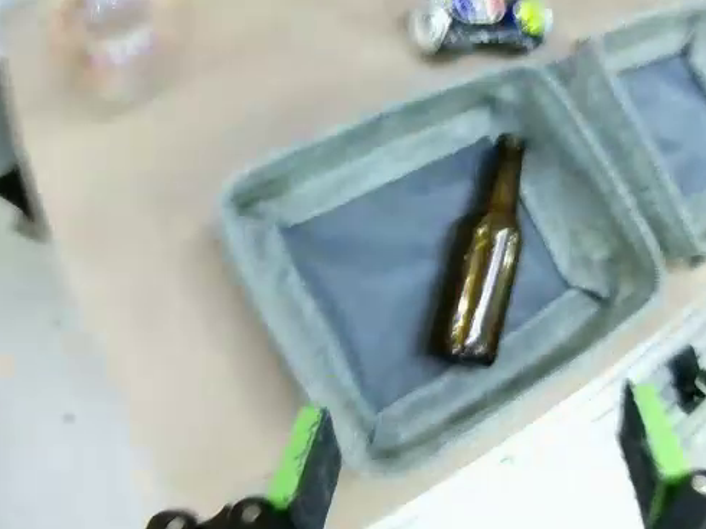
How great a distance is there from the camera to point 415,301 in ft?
1.34

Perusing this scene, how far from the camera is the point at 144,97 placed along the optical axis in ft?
1.35

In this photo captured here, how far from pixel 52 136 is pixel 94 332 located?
17.5cm

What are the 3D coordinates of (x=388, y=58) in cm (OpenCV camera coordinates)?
(3.1, -19.0, 45.6)

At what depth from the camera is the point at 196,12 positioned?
43.6 cm

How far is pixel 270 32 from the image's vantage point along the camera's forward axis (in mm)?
443

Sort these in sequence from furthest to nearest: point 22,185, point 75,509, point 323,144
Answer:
point 75,509 → point 22,185 → point 323,144

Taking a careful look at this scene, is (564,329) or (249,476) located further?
(564,329)

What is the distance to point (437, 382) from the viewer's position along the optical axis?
0.40 m

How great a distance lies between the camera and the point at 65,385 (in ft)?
3.68

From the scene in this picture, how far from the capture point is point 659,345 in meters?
0.60

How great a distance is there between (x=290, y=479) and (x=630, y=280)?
385mm

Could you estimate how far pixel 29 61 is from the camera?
15.81 inches

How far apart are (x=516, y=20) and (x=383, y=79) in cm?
13.9

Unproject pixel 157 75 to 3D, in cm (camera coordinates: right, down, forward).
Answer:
(-17.2, -16.5, 41.7)

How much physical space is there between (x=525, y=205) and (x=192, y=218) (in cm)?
28.3

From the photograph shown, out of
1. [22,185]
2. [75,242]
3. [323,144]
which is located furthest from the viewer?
[22,185]

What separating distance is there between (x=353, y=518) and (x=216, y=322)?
185mm

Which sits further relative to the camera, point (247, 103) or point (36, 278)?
point (36, 278)

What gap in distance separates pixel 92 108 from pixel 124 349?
208 millimetres

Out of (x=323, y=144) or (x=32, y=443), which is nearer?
(x=323, y=144)

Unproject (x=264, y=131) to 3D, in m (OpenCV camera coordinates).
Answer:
(-0.075, -0.111, 0.425)

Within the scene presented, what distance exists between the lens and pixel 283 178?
36.5 cm
